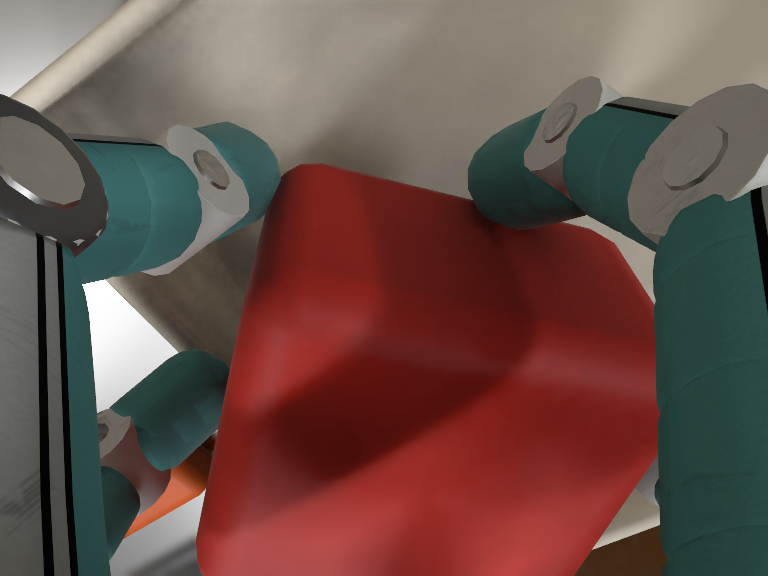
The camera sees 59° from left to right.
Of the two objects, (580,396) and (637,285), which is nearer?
(580,396)

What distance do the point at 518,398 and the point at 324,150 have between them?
94mm

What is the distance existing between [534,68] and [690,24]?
0.035 m

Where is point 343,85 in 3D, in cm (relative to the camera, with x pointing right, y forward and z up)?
(-1.0, 16.0, 4.8)

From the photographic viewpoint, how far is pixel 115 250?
0.077 metres

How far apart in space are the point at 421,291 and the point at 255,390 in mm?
27

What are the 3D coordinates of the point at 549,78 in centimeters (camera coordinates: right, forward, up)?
(3.9, 15.9, 4.9)

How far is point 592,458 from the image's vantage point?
0.340ft

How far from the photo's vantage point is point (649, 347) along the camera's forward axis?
0.100 m

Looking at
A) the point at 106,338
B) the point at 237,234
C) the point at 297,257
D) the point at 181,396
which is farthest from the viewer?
the point at 106,338

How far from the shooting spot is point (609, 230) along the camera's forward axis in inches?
7.08

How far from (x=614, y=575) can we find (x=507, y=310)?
0.211 metres

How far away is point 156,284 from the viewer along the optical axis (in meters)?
0.156

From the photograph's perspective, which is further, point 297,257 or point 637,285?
point 637,285

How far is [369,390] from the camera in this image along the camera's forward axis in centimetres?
9.5

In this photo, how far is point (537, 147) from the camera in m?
0.102

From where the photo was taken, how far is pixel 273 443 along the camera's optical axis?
0.100 metres

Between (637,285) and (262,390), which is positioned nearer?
(262,390)

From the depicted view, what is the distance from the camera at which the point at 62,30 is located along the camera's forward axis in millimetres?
159

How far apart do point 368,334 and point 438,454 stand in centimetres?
2.4

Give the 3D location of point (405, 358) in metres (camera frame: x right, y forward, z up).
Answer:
(0.003, 0.092, -0.010)

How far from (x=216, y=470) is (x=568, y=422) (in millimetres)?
55

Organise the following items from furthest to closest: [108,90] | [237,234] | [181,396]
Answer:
[237,234]
[108,90]
[181,396]
